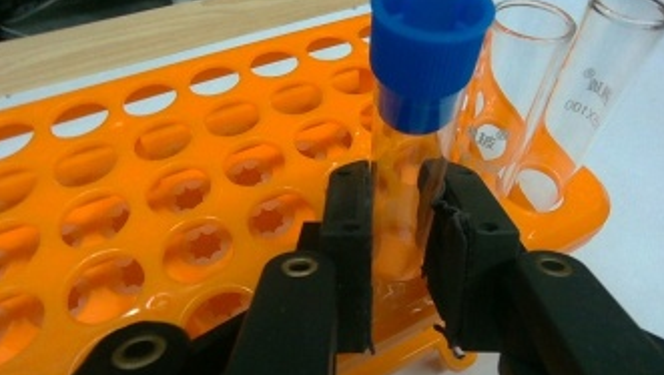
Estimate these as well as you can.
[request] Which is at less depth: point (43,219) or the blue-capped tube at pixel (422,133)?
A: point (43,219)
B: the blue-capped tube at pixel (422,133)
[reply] B: the blue-capped tube at pixel (422,133)
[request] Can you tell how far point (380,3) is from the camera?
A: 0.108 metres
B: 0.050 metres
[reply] B: 0.050 metres
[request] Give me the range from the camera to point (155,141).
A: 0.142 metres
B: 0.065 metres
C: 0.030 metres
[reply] A: 0.142 metres
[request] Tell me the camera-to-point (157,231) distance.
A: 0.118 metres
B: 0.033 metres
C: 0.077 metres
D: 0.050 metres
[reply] A: 0.118 metres
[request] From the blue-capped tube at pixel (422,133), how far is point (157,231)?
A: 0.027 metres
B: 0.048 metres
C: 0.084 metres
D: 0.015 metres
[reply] C: 0.084 metres
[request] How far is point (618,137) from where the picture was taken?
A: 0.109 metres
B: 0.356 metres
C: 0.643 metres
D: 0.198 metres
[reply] D: 0.198 metres
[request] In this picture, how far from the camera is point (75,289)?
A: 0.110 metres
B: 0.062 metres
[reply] A: 0.110 metres
